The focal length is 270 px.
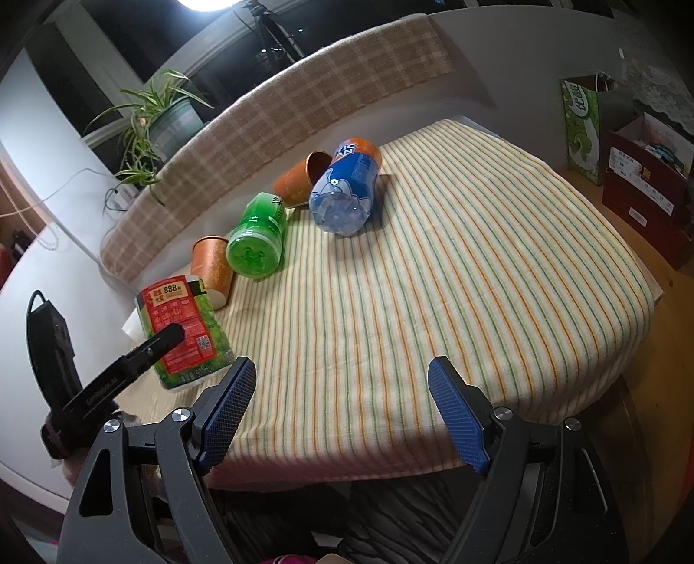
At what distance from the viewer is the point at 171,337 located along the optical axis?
0.18 meters

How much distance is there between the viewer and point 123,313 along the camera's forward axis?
55.7cm

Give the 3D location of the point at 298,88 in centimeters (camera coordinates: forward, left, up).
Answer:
(34.1, 6.9, 32.6)

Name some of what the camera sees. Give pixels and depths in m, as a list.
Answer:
- blue bottle cup (347, 186): 0.240 m
- orange paper cup (213, 264): 0.315 m
- striped tablecloth (477, 260): 0.188 m
- green bottle cup (256, 243): 0.282 m

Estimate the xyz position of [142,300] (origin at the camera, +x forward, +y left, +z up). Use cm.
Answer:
(19.5, 18.2, -1.0)

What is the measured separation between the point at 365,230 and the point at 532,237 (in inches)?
6.62

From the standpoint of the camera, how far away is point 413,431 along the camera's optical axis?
0.14 metres

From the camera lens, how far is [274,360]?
0.23 metres

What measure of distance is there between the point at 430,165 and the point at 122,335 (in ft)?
2.60

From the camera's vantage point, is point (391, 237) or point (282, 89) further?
point (282, 89)

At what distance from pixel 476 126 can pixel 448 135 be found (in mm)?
48

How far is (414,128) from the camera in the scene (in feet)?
1.35

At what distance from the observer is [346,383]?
0.18 m

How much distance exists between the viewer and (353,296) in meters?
0.23

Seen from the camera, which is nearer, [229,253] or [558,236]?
[558,236]

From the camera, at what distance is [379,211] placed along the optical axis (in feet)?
0.94

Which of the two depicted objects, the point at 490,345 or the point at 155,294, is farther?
the point at 155,294

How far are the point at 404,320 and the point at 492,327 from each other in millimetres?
66
